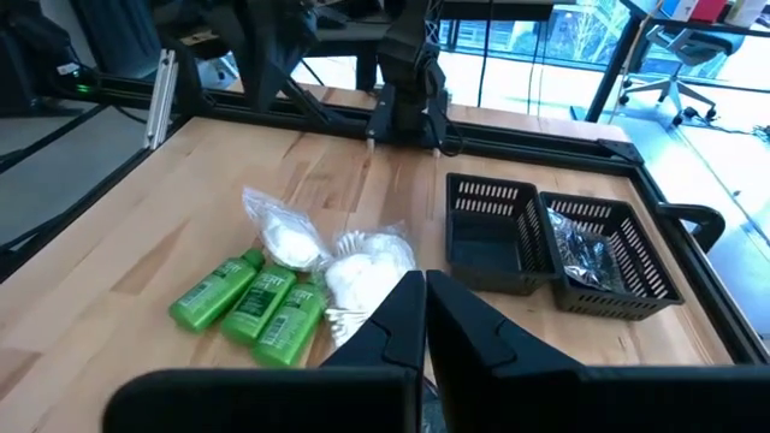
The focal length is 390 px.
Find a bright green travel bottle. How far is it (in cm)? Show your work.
Position in the image: (282, 343)
Edge pixels: (273, 316), (309, 337)
Span in pixels = √((309 - 273)² + (337 - 316)²) = 42 px
True span ≈ 3.8 cm
Distance = focal length · true span / span in pixels = 390 · 3.8 / 42 = 35.3 cm
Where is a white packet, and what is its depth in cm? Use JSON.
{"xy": [290, 236], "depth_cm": 38.8}
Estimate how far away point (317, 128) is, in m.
0.638
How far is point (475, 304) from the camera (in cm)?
8.1
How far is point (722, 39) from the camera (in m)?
2.603
